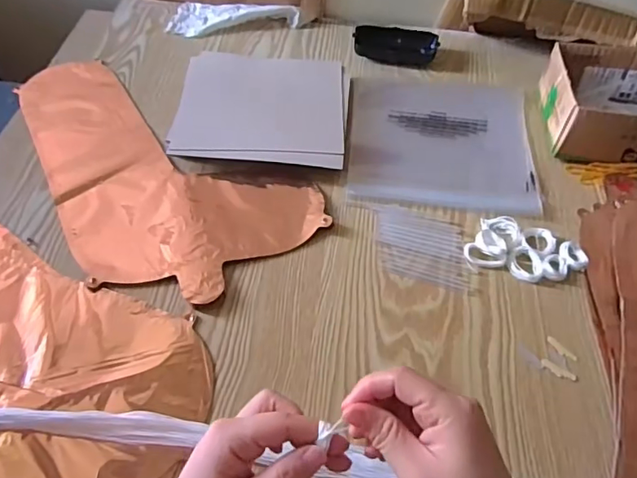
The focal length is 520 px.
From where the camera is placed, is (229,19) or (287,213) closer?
(287,213)

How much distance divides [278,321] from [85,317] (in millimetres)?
177

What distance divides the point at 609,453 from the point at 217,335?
322mm

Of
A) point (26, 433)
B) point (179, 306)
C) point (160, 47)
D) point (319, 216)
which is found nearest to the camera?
point (26, 433)

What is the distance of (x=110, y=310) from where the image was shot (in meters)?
0.470

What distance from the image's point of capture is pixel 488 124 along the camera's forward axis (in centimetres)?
63.4

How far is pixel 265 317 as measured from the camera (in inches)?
18.58

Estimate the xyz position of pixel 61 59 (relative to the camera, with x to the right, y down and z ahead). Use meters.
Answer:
(-0.354, -0.248, 0.676)

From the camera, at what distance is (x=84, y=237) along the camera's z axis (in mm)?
510

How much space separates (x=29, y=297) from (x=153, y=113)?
0.273 m

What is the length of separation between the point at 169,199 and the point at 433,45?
1.361 ft

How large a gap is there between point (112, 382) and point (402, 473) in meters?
0.257

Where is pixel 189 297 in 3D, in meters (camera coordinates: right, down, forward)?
(-0.120, 0.053, 0.469)

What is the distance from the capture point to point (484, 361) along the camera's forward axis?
46.1 cm

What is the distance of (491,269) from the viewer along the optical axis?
515mm

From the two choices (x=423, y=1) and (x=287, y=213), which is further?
(x=423, y=1)

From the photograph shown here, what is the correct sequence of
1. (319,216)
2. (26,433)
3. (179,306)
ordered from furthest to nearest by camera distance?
(319,216) → (179,306) → (26,433)

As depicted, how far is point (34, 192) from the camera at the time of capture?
0.542 metres

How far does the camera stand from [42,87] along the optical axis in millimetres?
639

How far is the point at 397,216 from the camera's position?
1.786ft

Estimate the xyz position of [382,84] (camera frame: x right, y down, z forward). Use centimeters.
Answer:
(7.9, -20.1, 67.0)

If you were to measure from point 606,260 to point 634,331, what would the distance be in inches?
2.97
